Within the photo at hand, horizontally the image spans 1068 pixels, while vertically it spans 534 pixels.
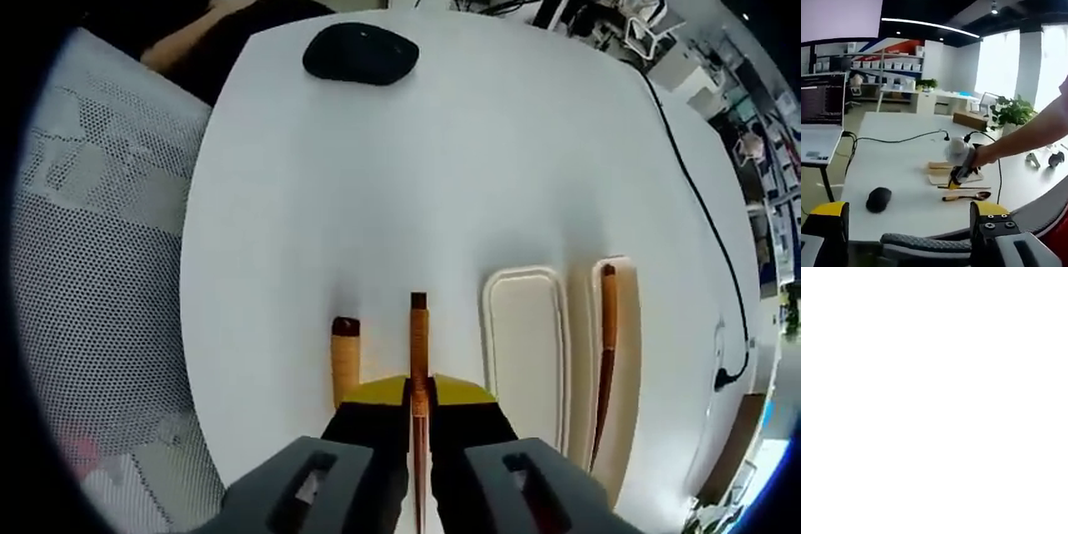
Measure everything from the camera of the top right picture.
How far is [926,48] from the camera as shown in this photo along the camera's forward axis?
515.8 centimetres

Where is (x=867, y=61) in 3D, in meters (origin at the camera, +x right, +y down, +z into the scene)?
(-2.408, -2.693, 4.826)

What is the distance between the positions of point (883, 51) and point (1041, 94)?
5.244m

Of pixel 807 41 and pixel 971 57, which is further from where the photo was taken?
pixel 971 57

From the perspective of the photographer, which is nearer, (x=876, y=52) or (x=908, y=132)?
(x=908, y=132)

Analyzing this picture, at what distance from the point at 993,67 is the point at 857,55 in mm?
4853

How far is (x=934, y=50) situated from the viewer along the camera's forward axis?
5.221 m

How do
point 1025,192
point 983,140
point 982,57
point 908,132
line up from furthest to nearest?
point 982,57 > point 983,140 > point 908,132 > point 1025,192

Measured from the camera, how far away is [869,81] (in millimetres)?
5026

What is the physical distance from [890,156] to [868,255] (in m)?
0.461

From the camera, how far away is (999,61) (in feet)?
11.190

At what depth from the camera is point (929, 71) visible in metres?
5.423

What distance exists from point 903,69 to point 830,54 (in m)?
3.208

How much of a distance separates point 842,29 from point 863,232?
674mm

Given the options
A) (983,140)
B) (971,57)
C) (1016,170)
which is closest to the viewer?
(1016,170)

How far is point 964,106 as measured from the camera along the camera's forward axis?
372.1cm

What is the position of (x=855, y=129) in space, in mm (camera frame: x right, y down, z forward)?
(-1605, -83, 2820)

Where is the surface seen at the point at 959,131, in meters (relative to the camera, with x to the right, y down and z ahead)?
(0.198, -0.019, 1.167)

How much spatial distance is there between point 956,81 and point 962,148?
5666 millimetres

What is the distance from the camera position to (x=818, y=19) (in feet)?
1.069

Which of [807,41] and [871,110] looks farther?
[871,110]

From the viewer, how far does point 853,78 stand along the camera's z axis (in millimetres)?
4057

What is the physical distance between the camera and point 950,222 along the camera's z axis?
0.390 meters
